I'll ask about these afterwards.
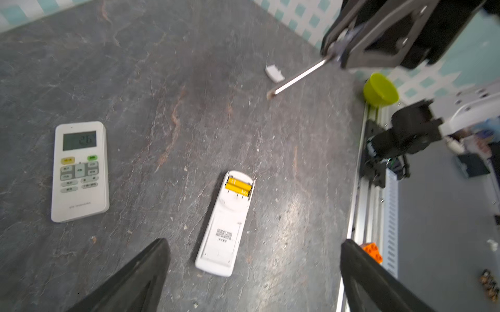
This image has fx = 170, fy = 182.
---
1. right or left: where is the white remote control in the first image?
Left
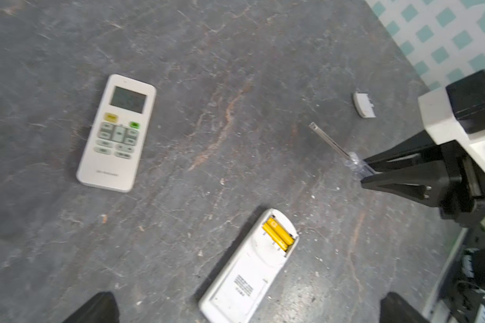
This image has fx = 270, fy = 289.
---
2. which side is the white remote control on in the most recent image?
Left
